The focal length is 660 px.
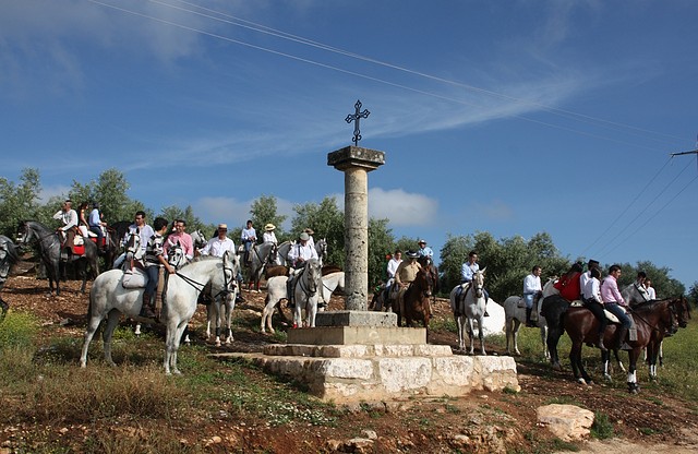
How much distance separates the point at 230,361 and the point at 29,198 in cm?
3174

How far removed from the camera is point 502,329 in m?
25.0

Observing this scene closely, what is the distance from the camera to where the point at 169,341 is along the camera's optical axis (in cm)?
1144

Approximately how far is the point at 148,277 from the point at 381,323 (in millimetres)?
4460

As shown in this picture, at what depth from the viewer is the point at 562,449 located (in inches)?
429

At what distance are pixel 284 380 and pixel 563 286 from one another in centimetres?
955

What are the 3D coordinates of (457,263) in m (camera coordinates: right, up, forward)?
(7.13, -2.40, 43.59)

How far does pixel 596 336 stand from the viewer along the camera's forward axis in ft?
53.3

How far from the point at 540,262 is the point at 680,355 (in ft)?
72.4

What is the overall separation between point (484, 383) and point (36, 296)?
13.1 m

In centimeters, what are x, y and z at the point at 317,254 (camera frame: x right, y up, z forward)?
(-112, -100, 2383)

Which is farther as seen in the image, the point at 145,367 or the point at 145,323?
the point at 145,323

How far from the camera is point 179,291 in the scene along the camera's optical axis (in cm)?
1181

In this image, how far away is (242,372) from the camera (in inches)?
463

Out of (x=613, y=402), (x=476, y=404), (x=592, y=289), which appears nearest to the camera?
(x=476, y=404)

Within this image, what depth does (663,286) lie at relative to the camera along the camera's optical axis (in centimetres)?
5800

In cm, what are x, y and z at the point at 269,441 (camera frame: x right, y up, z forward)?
(-104, -283, 877)

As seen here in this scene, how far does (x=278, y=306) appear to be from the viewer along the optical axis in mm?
20250

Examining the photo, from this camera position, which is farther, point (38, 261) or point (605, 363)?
point (38, 261)

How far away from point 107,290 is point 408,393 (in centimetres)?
566

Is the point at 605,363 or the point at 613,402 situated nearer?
the point at 613,402

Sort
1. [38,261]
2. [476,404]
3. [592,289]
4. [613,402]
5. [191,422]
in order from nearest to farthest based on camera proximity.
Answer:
[191,422]
[476,404]
[613,402]
[592,289]
[38,261]

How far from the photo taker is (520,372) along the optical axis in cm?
1662
